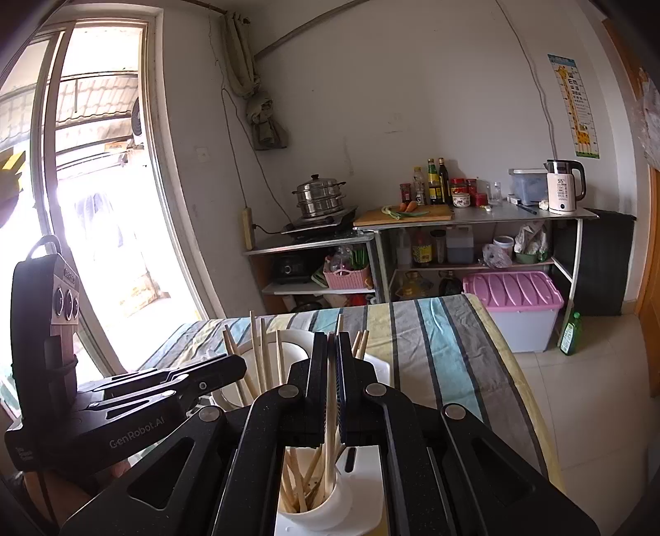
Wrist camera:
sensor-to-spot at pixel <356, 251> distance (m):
1.2
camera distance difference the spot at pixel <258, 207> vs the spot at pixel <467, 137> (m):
0.4
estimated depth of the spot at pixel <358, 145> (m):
1.4
